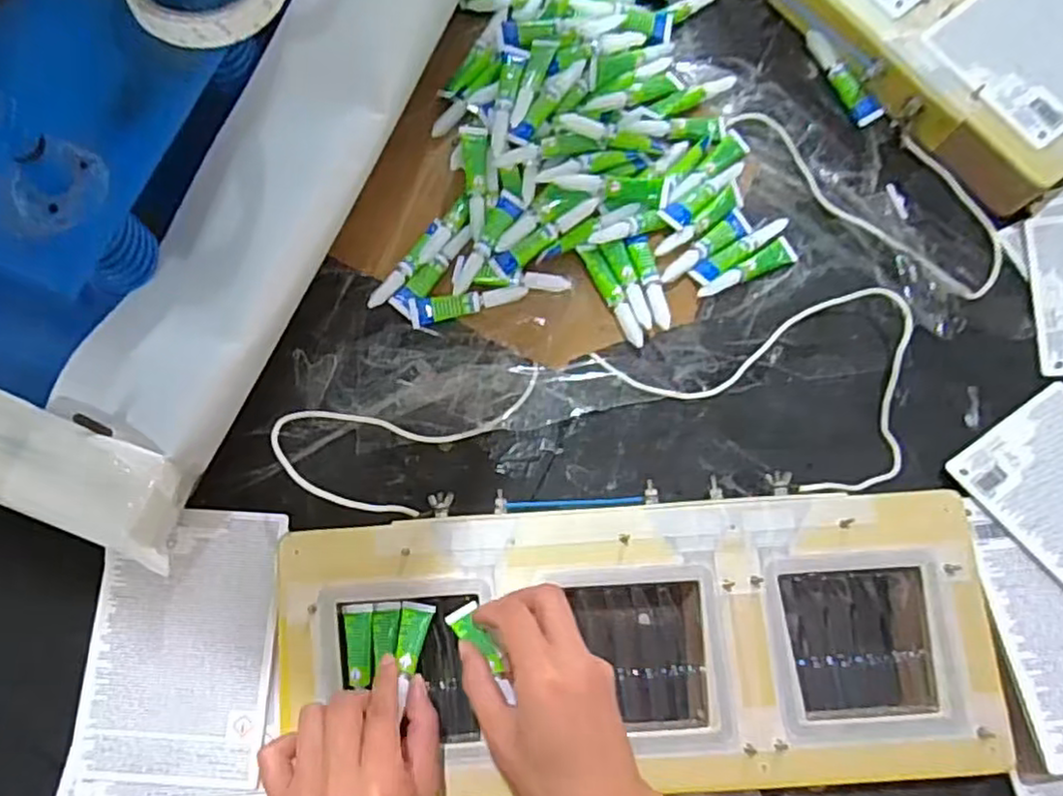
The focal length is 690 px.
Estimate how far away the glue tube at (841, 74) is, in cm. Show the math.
Endpoints: (803, 34), (874, 122)
Actual size ≈ 8.5 cm
Size in the image = sqrt((874 - 803)^2 + (122 - 34)^2) = 113 px
Depth = focal length * actual size / size in the image = 690 * 8.5 / 113 = 51.9 cm
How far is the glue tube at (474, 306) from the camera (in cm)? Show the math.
Endpoints: (410, 310), (528, 293)
Actual size ≈ 8.4 cm
Size in the image = sqrt((528 - 410)^2 + (310 - 293)^2) = 119 px
Depth = focal length * actual size / size in the image = 690 * 8.4 / 119 = 48.7 cm
